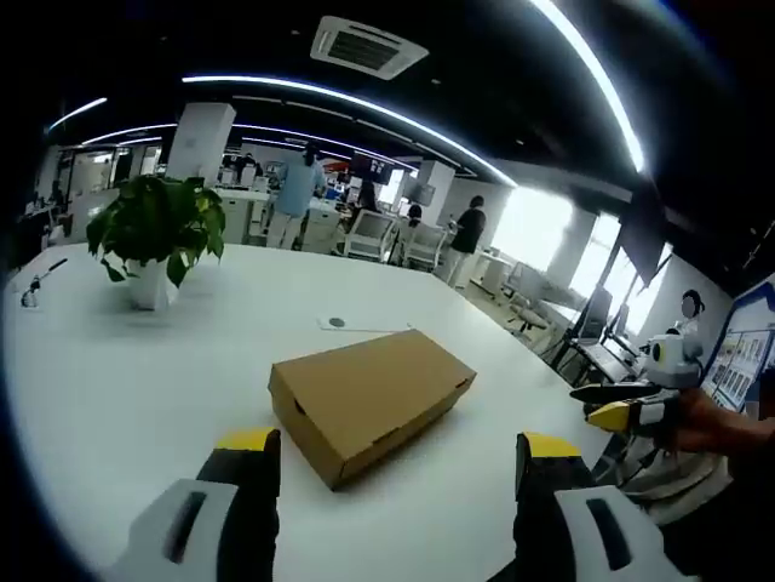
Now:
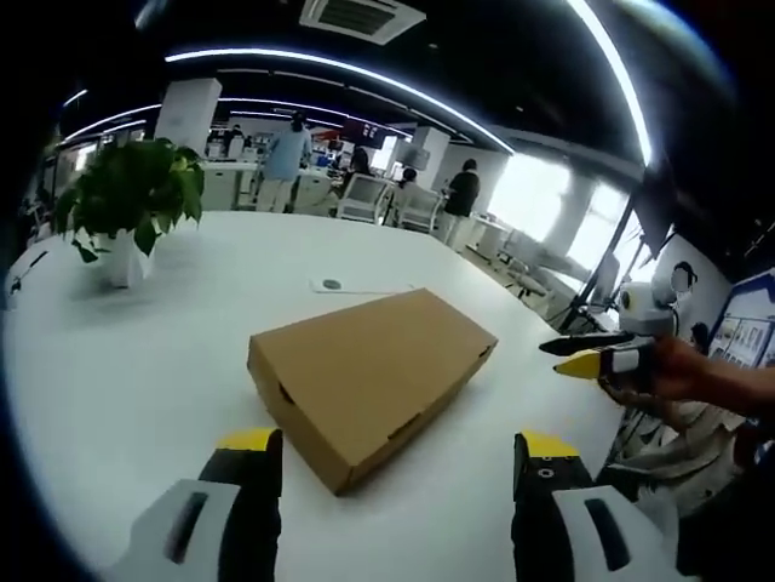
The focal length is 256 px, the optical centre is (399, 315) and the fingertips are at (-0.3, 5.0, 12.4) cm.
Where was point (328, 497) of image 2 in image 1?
[325, 491]
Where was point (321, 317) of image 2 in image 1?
[331, 351]
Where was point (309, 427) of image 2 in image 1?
[314, 430]
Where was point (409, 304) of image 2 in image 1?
[402, 343]
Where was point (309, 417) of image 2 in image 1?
[315, 423]
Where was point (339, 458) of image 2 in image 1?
[337, 454]
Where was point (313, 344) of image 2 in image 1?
[322, 373]
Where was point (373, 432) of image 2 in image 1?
[363, 437]
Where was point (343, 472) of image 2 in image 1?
[336, 466]
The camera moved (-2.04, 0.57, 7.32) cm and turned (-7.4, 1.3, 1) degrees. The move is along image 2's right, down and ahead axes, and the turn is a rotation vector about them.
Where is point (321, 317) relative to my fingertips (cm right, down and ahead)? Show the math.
Match in image 1: (331, 351)
Lens distortion: small
Without the rotation = (331, 351) rotated by (7.4, -1.3, -1) degrees = (326, 319)
Shift in x = 326 - 321 = 5 px, too small to triangulate
Depth by eye ≈ 27.3 cm
Right of the camera ≈ -8.6 cm
Down from the camera ≈ 0.1 cm
From the fingertips = (right, down, depth) - fingertips = (-8.6, 0.1, 27.3) - (-0.3, 5.0, 12.4) = (-8.3, -4.9, 14.9) cm
Is that point where the fingertips would close? no
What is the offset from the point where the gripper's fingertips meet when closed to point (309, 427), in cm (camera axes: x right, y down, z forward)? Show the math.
Match in image 1: (314, 430)
Lens distortion: too large to triangulate
Depth by eye ≈ 17.4 cm
Right of the camera ≈ -6.9 cm
Down from the camera ≈ 8.5 cm
From the fingertips = (right, down, depth) - fingertips = (-6.9, 8.5, 17.4) - (-0.3, 5.0, 12.4) = (-6.6, 3.5, 5.0) cm
Is that point where the fingertips would close? no
